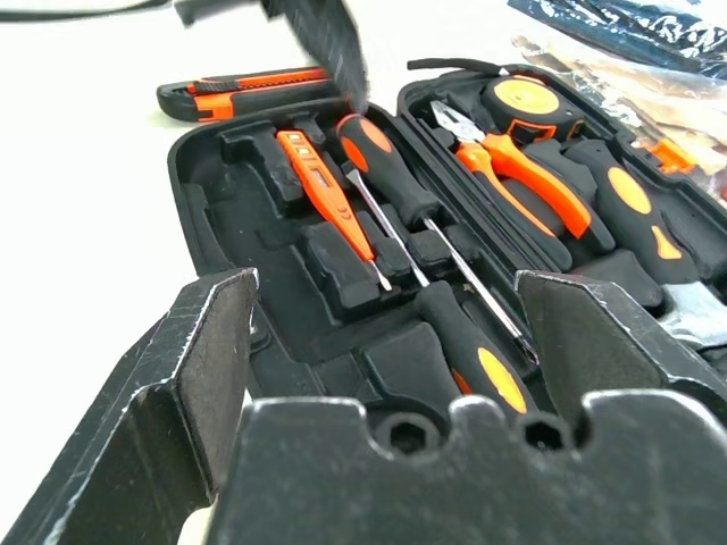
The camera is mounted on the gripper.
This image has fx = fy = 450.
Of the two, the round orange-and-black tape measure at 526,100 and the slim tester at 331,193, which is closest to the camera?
The slim tester

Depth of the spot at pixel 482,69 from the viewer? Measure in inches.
Approx. 13.0 in

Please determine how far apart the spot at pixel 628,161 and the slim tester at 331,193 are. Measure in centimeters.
Approx. 20.1 cm

